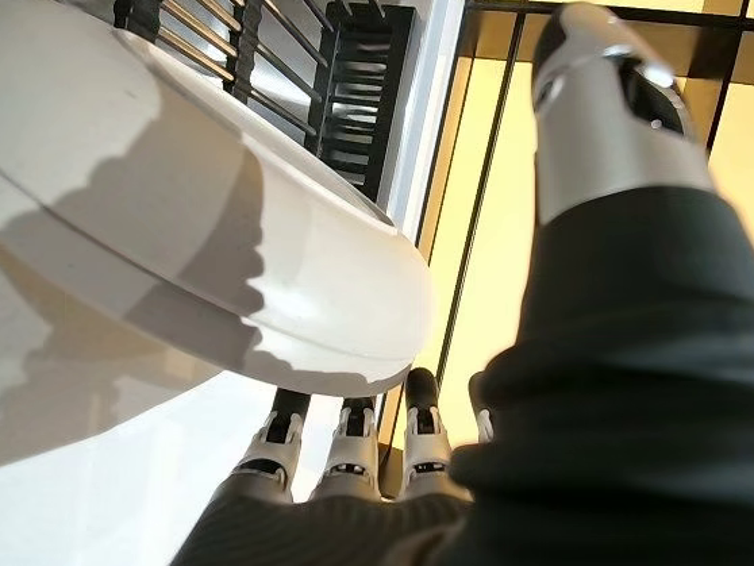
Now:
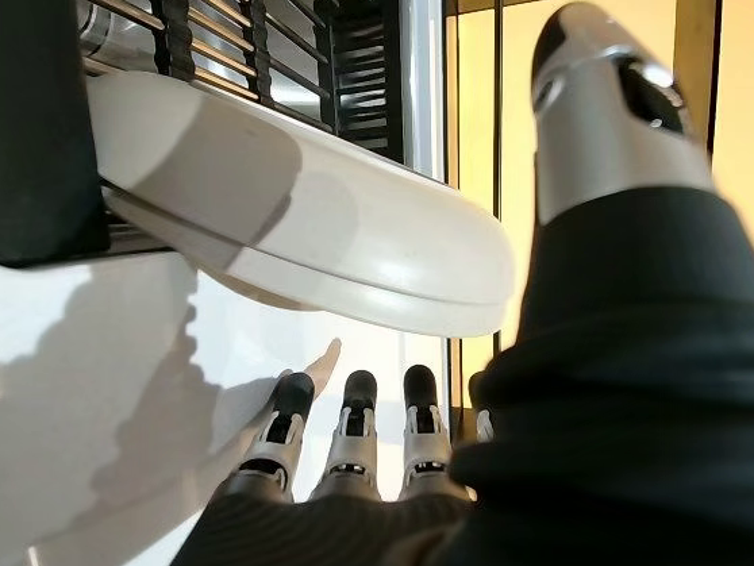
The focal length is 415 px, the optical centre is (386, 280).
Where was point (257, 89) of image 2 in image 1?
[234, 70]
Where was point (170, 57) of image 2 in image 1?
[131, 8]
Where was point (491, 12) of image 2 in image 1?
[503, 64]
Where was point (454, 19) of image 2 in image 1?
[469, 61]
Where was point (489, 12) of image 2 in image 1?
[502, 63]
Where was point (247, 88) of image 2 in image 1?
[224, 67]
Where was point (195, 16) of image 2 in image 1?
out of view
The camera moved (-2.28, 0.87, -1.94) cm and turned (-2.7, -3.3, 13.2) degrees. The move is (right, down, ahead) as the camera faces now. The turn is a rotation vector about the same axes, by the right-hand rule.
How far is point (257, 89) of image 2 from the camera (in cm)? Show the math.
Same point in image 1: (234, 70)
Lens distortion: small
With the camera's turn undone = (234, 70) rotated by (2.7, 3.3, -13.2) degrees = (211, 88)
Parallax in x = 211 - 257 = -46 px
Pixels from centre = 211 - 386 = -175 px
Depth = (focal length · move right - pixels from centre · move ahead) / parallax = (415 · (-2.28) - (-175) · (-1.94)) / (-46) = (-946.2 - 339.5) / (-46) = -1285.7 / (-46) = 27.9 cm
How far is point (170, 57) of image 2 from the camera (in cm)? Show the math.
Same point in image 1: (131, 8)
Lens distortion: small
With the camera's turn undone = (131, 8) rotated by (2.7, 3.3, -13.2) degrees = (100, 53)
Parallax in x = 100 - 170 = -70 px
Pixels from centre = 100 - 386 = -286 px
Depth = (focal length · move right - pixels from centre · move ahead) / parallax = (415 · (-2.28) - (-286) · (-1.94)) / (-70) = (-946.2 - 554.84) / (-70) = -1501.04 / (-70) = 21.4 cm
